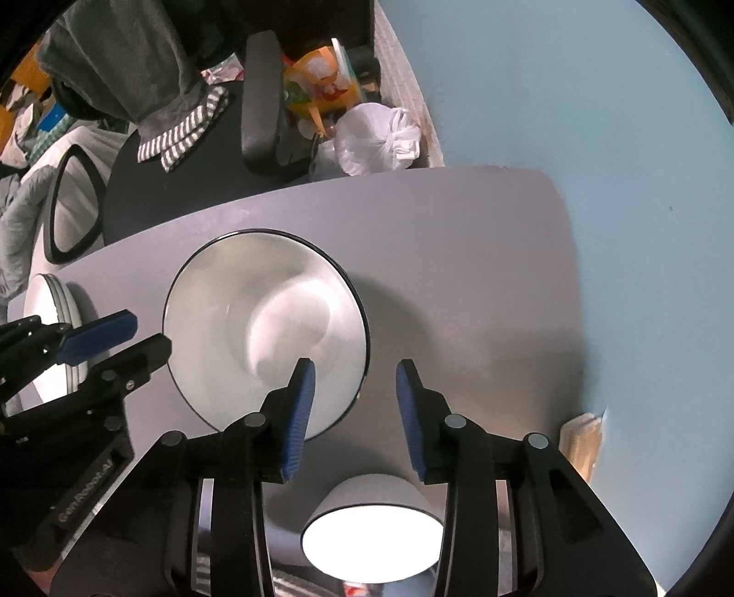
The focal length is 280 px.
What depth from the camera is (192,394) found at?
0.447 feet

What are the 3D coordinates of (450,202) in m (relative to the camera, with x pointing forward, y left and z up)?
(0.199, -0.072, 0.072)

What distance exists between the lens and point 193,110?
0.411 metres

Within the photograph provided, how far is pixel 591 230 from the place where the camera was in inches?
6.42

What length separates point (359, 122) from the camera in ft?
1.751

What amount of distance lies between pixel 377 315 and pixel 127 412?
0.948 feet

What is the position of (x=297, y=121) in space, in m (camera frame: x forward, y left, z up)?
(0.683, 0.167, 0.499)

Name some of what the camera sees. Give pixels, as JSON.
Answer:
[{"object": "blue wall", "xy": [597, 115]}, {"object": "white bowl", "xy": [372, 542]}]

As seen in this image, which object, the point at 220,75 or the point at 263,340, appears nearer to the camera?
the point at 263,340

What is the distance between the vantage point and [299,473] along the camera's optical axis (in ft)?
0.677

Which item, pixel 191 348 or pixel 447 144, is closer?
pixel 191 348

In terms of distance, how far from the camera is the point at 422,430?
0.078 metres

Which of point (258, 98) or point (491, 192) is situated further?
point (258, 98)

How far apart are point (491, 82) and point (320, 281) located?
0.307 metres

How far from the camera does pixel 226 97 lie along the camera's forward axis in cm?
41.1

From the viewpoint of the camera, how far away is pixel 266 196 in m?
0.206

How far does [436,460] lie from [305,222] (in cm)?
18.1

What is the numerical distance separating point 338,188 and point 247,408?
16.7 cm
